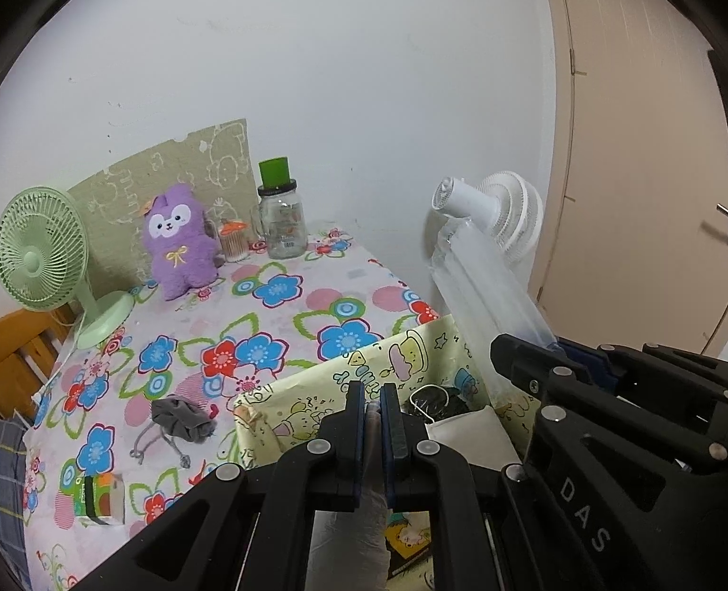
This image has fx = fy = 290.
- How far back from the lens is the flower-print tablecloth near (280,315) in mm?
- approximately 404 millimeters
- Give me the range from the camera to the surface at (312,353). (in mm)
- approximately 340 millimeters
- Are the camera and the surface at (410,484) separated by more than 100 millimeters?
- no
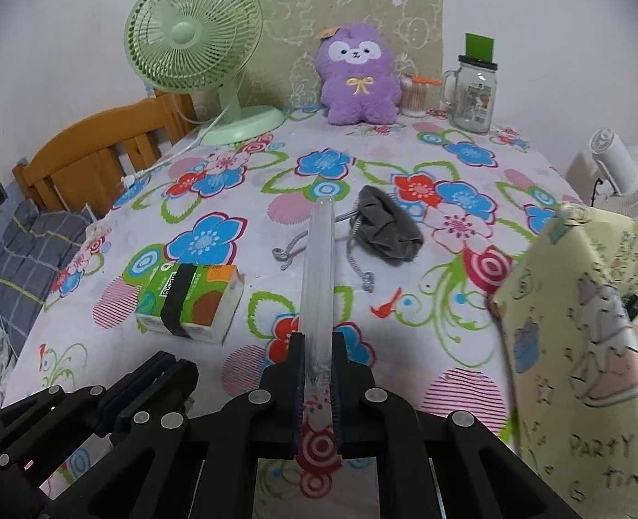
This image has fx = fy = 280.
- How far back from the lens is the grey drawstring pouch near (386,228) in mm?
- approximately 193 millimeters
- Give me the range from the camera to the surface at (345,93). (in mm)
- approximately 409 millimeters
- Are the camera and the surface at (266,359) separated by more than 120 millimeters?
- yes
